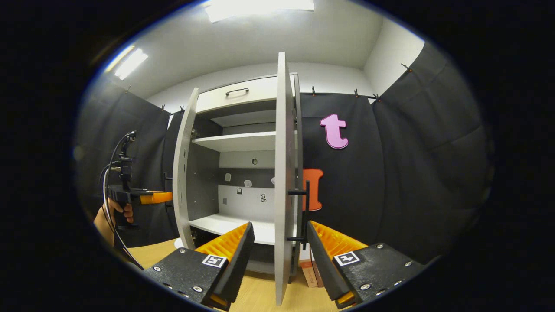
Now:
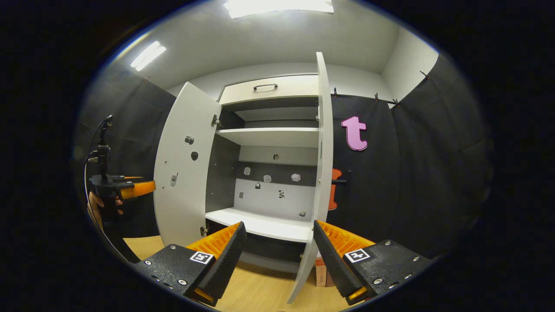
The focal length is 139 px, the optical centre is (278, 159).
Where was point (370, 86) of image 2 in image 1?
[350, 82]
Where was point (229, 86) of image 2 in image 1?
[203, 93]
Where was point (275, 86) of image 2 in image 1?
[246, 90]
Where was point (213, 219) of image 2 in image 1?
[198, 226]
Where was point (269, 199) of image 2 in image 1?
[252, 203]
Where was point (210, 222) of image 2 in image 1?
[196, 229]
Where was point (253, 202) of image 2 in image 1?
[236, 207]
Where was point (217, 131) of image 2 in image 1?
[193, 140]
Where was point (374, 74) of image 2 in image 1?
[354, 70]
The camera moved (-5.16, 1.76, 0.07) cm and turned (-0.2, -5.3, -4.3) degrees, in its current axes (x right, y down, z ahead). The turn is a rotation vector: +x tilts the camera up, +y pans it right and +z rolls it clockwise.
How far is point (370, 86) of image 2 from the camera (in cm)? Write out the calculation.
Match in image 1: (350, 82)
Lens distortion: too large to triangulate
Depth by eye ≈ 143.0 cm
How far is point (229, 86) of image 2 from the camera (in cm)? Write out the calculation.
Match in image 1: (203, 93)
Lens distortion: too large to triangulate
Depth by eye ≈ 63.6 cm
